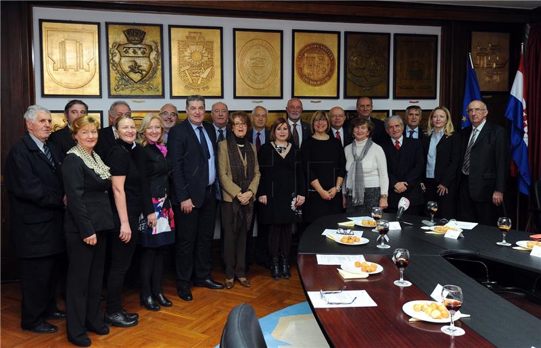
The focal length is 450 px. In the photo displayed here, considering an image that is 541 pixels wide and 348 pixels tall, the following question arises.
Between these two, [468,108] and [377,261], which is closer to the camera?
[377,261]

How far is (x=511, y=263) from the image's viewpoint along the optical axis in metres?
2.40

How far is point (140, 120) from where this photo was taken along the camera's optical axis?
498cm

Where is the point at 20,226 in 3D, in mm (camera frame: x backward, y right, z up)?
(-3170, -1755, -370)

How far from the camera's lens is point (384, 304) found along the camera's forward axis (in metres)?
1.86

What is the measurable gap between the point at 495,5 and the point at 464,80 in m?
0.96

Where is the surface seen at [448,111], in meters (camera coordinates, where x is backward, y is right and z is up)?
(-4.75, 1.87, 0.65)

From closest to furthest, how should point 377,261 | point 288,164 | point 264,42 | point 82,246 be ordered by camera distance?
point 377,261, point 82,246, point 288,164, point 264,42

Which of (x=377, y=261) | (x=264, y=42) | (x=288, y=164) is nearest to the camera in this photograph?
(x=377, y=261)

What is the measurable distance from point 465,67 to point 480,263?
3421mm

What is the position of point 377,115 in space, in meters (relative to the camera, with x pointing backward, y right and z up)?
(-5.64, 1.34, 0.74)

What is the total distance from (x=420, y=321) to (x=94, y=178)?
87.4 inches

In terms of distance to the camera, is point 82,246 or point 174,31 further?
point 174,31

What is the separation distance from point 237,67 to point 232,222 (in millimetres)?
1948

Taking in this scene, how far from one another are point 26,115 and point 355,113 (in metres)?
3.66

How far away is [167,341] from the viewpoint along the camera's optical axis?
10.2 feet

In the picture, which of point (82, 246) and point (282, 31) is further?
point (282, 31)

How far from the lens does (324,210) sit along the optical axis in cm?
454

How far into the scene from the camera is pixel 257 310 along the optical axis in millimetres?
3660

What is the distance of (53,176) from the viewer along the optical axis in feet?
10.7

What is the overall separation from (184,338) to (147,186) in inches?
44.9

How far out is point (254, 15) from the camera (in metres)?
5.18

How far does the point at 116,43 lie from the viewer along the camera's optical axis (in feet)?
16.0
